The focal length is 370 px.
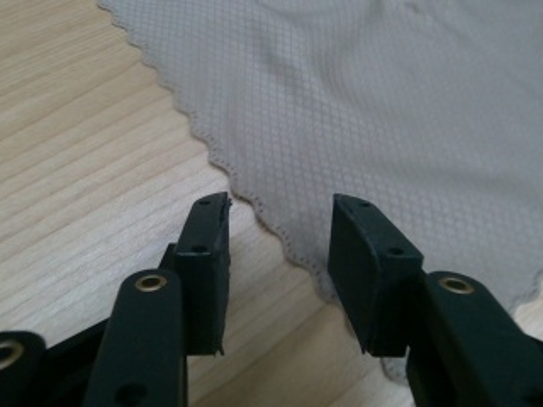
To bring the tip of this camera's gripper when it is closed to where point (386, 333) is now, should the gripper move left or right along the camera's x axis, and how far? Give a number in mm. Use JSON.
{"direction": "right", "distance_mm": 22}

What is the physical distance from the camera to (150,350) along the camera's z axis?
0.052 metres

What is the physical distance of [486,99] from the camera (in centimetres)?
14.7

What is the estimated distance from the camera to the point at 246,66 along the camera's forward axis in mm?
146

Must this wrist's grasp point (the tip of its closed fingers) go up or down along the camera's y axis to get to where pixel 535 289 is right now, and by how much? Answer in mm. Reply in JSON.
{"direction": "down", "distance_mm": 18}

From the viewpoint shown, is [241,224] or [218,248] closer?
[218,248]

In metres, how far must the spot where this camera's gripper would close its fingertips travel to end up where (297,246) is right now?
0.009

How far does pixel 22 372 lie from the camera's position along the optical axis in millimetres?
50

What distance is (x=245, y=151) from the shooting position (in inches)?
5.05

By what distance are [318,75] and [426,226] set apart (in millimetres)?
70

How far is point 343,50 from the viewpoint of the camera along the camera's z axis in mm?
153

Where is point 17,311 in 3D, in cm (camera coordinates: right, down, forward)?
(-7.2, 3.1, 9.8)

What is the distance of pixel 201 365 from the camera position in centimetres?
9.7

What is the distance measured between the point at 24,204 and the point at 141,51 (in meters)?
0.075

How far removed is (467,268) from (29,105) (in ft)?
0.524

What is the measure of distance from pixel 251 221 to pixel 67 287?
0.058 metres

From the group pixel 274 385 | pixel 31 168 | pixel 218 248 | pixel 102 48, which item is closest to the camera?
pixel 218 248

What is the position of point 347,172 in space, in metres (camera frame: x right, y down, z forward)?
(0.025, -0.011, 0.128)

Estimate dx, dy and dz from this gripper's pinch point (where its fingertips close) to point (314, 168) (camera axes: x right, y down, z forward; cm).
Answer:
(1.3, -1.9, 1.4)

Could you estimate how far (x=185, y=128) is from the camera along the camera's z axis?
0.131m

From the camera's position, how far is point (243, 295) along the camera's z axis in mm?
106

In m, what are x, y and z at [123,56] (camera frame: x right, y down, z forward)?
(-0.060, -0.059, 0.143)

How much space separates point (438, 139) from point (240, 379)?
0.345 feet

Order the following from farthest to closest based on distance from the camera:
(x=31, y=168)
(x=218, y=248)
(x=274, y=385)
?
1. (x=31, y=168)
2. (x=274, y=385)
3. (x=218, y=248)

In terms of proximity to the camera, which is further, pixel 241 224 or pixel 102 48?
pixel 102 48
